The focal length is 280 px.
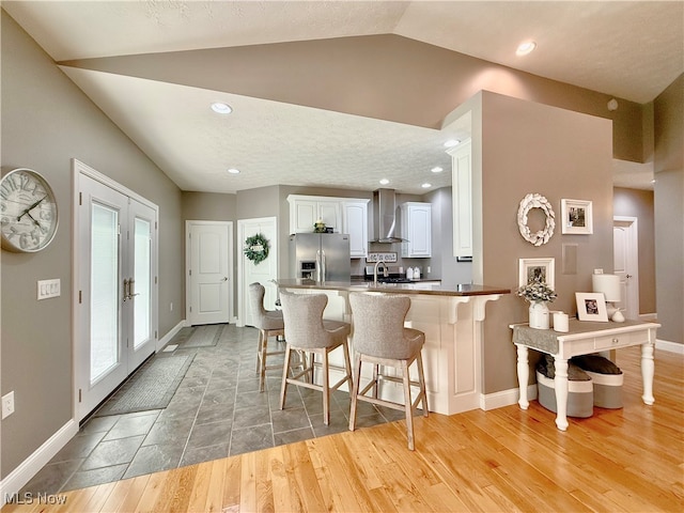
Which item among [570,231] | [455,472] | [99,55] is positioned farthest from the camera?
[570,231]

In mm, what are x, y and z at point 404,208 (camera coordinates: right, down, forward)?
(1299, -988, 5797)

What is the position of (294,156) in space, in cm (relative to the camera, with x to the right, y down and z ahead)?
(-65, -136, 379)

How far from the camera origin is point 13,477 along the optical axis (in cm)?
156

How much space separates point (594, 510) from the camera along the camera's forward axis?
1.43 meters

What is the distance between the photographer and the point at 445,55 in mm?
2980

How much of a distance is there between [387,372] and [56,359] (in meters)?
2.54

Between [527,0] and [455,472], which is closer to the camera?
[455,472]

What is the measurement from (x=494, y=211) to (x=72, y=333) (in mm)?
3549

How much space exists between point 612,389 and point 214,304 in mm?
5888

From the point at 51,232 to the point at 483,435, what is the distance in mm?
3325

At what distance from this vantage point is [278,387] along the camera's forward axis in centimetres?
288

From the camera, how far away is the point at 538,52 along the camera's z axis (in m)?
2.97

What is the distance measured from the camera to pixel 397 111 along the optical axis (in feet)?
9.39

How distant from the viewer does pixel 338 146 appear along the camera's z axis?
137 inches

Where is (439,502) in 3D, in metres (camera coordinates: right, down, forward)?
(0.52, 1.31, 1.49)

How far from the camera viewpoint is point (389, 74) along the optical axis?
9.34ft

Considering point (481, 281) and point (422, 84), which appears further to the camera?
point (422, 84)

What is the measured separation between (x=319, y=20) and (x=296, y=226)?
3.08m

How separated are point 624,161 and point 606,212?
191cm

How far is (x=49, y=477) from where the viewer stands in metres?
1.70

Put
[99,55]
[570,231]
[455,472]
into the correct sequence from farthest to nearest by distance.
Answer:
[570,231]
[99,55]
[455,472]

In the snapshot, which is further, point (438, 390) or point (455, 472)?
point (438, 390)
